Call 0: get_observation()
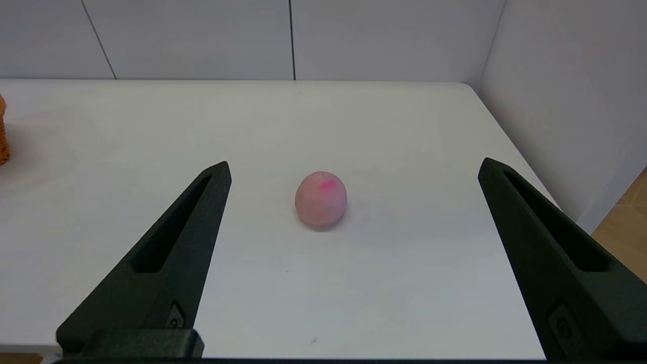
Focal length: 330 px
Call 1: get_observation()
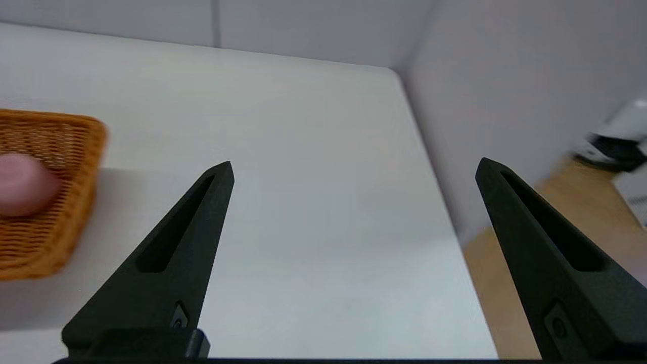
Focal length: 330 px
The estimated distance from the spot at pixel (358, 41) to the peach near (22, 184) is 56.0 cm.
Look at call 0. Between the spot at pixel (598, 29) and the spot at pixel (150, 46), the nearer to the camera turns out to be the spot at pixel (598, 29).
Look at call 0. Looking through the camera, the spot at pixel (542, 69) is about 47.2 cm away.
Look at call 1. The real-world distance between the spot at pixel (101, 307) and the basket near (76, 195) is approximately 31.2 cm.
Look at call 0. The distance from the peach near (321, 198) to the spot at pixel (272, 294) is 10.2 cm.
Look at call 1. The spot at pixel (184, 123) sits 50.0 cm from the camera.
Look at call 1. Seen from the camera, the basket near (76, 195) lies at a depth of 31.2 cm.
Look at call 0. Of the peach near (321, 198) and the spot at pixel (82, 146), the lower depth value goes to the peach near (321, 198).
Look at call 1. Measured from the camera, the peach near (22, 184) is 33.6 cm away.
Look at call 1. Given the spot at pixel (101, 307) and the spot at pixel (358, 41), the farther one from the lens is the spot at pixel (358, 41).
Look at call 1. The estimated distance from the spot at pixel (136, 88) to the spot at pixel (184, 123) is 11.3 cm.
